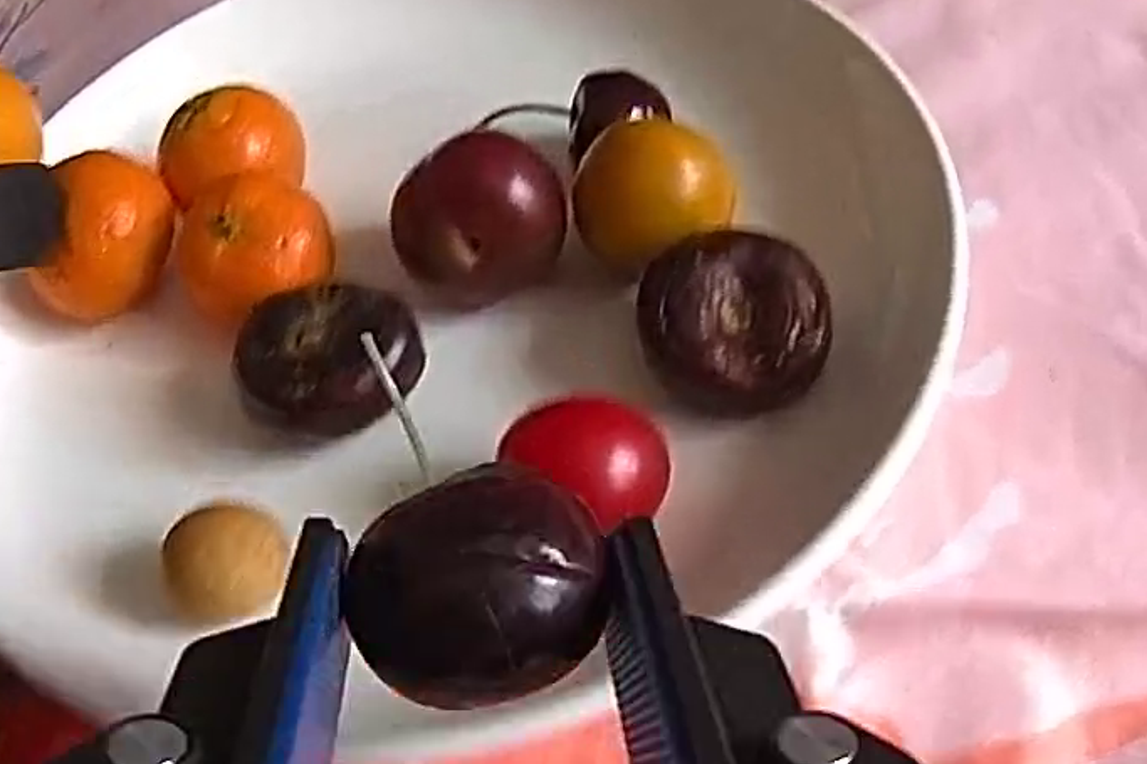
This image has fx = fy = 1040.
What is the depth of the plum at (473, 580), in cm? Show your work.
Physical size ≈ 2.6 cm
Opposite edges: (431, 485), (524, 694)
Size in the image = sqrt((524 - 431)^2 + (694 - 485)^2) = 229 px
Distance from the camera = focal length * physical size / size in the image = 1040 * 2.6 / 229 = 11.8 cm
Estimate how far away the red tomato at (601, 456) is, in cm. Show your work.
Physical size ≈ 2.8 cm
Opposite edges: (533, 410), (662, 498)
Size in the image = sqrt((662 - 533)^2 + (498 - 410)^2) = 156 px
Distance from the camera = focal length * physical size / size in the image = 1040 * 2.8 / 156 = 18.7 cm
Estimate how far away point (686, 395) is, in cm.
20.7
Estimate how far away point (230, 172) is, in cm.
25.7
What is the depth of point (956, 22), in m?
0.289
